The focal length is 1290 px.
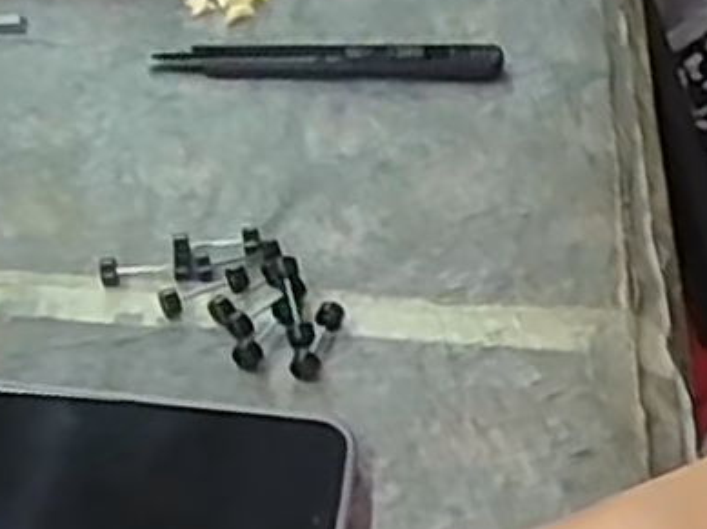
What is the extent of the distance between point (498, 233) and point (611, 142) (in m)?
0.07

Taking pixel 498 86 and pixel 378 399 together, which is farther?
pixel 498 86

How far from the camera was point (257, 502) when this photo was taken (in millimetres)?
351

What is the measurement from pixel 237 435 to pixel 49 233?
0.12 metres

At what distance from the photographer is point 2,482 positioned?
0.35m

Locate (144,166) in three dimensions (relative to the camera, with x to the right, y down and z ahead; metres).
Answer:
(-0.077, -0.036, 0.471)

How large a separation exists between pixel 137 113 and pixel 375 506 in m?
0.21

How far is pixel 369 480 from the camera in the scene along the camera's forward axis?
0.37 meters

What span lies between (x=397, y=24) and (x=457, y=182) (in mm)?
100

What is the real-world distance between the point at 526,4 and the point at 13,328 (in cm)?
26.0

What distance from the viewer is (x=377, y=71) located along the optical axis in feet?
1.68

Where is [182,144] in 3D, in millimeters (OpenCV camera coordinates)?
(-64, -45, 483)

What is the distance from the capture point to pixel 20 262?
1.429 feet

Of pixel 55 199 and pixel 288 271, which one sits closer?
pixel 288 271

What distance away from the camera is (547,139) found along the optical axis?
0.48m

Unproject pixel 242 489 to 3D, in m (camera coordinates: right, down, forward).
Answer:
(-0.031, 0.063, 0.355)

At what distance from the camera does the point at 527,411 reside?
0.39 meters

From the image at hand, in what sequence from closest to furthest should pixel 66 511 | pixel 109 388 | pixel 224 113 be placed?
pixel 66 511 → pixel 109 388 → pixel 224 113

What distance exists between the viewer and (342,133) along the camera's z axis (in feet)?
1.60

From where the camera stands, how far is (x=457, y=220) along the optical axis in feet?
1.48

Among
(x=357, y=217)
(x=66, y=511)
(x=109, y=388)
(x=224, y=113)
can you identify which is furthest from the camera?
(x=224, y=113)

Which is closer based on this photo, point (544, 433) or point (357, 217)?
point (544, 433)

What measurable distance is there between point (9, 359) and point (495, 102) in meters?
0.21
